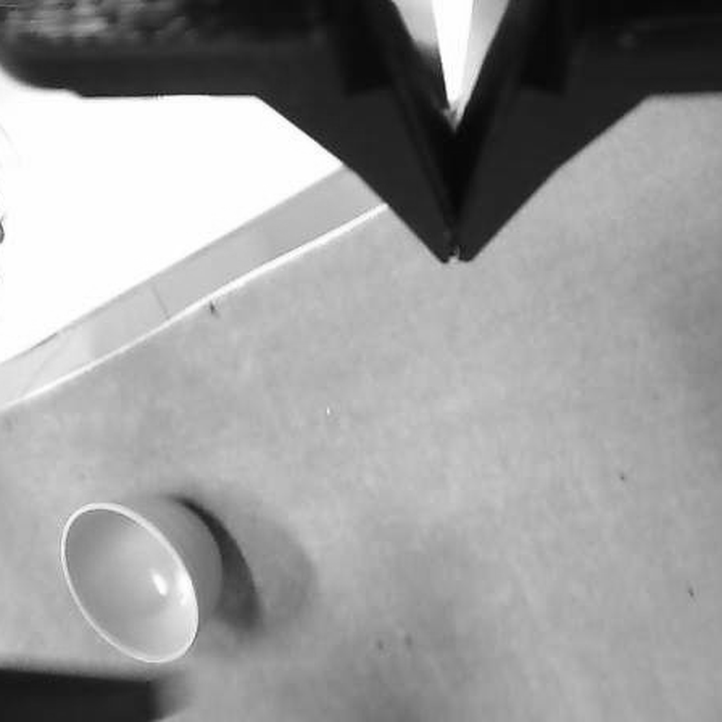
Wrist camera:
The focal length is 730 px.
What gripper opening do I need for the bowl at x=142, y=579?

118 mm

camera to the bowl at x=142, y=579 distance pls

557 mm

